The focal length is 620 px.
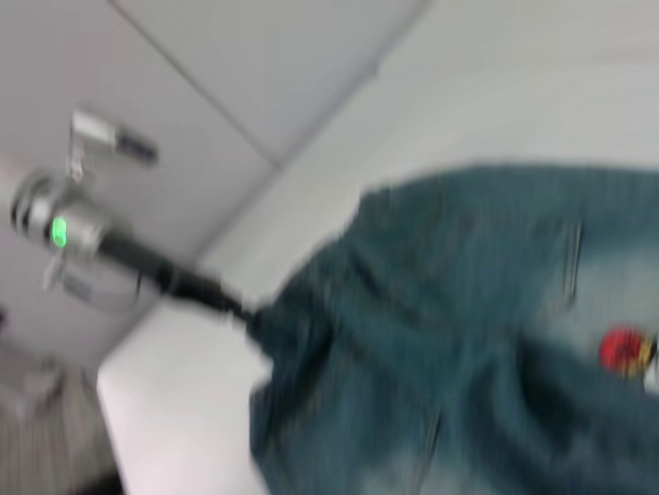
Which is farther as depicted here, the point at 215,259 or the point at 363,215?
the point at 215,259

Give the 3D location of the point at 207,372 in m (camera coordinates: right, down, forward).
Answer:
(-0.130, 0.125, 0.633)

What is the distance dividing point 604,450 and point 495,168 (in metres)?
0.25

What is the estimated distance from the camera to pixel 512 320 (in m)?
0.40

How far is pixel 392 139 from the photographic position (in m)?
0.70

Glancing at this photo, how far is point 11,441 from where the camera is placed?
2.34 meters

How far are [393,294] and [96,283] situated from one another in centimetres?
50.9

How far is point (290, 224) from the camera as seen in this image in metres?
0.73

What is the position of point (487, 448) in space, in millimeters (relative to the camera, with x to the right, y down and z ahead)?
(80, 105, 332)

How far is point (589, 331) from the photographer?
36.0cm

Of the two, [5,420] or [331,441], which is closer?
[331,441]

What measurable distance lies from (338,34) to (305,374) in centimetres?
54.5

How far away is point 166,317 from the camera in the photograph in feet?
2.62

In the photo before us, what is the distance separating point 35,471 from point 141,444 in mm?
1678

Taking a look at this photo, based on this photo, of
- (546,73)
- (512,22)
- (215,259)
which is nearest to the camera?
(546,73)

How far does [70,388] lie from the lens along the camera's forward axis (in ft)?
7.54

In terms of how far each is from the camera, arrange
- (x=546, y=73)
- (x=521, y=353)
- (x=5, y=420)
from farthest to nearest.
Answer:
(x=5, y=420) > (x=546, y=73) > (x=521, y=353)

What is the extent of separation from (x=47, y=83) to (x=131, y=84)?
0.304 ft

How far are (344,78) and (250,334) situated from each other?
0.47m

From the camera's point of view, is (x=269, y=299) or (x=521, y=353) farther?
(x=269, y=299)

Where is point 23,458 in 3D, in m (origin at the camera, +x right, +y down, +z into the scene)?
(-1.076, 0.718, 2.164)

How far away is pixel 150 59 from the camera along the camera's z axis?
2.531 ft

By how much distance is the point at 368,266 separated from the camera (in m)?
0.52
